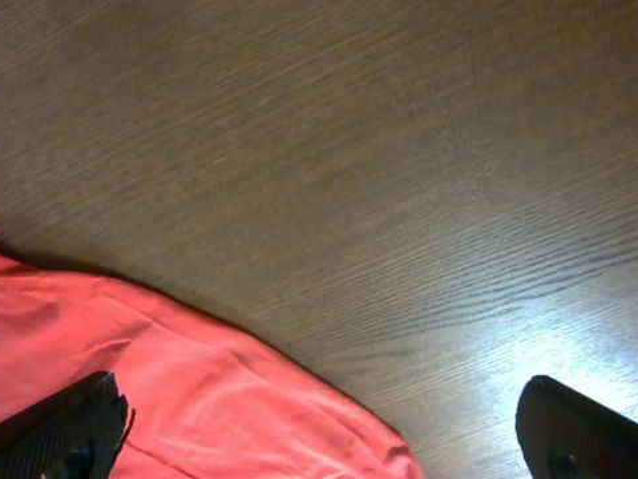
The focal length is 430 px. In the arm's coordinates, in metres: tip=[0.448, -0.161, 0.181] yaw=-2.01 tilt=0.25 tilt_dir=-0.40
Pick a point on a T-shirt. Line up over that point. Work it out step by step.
T-shirt: at (11, 326)
Where the gripper would land: (323, 241)
Error right in the image ≈ -0.218 m
Error up in the image ≈ -0.064 m
Image right, in the arm's axes = (cos(yaw), sin(yaw)) = (cos(-2.01), sin(-2.01)) = (-0.425, -0.905)
Image up, in the arm's axes = (-sin(yaw), cos(yaw)) = (0.905, -0.425)
Move = error right × image right + error up × image up = -0.218 × (-0.425, -0.905) + (-0.064) × (0.905, -0.425) = (0.035, 0.224) m
New position = tip + move = (0.448, -0.161) + (0.035, 0.224) = (0.483, 0.063) m
Distance to move = √(0.035² + 0.224²) = 0.227 m
Lined up already (within 0.02 m)? 0.227 ≥ 0.02, so no
